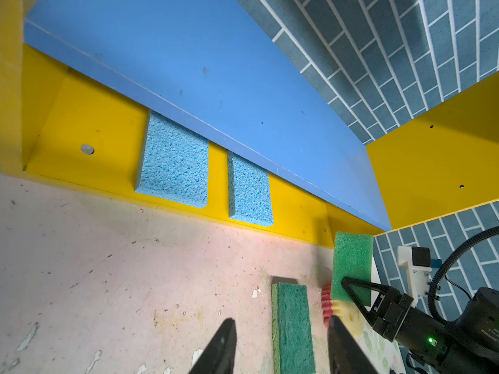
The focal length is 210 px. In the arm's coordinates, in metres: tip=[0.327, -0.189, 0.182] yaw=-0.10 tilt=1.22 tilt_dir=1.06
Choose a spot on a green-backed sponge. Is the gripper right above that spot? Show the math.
Green-backed sponge: pixel (291, 320)
Where the gripper would land: (137, 339)
Offset right in the picture ≈ 0.190 m
Offset up in the picture ≈ 0.025 m
Picture right, in the arm's axes = (cos(yaw), sin(yaw)) = (cos(-0.10), sin(-0.10)) = (0.995, -0.100)
Picture up, in the arm's axes = (-sin(yaw), cos(yaw)) = (0.100, 0.995)
Move = offset right × picture right + offset up × picture up = 0.190 × (0.995, -0.100) + 0.025 × (0.100, 0.995) = (0.192, 0.006) m
Goal = tip + move = (0.327, -0.189) + (0.192, 0.006) = (0.519, -0.183) m
Length of the move = √(0.192² + 0.006²) = 0.192 m
Lined up (within 0.02 m)? 0.192 ≥ 0.02, so no
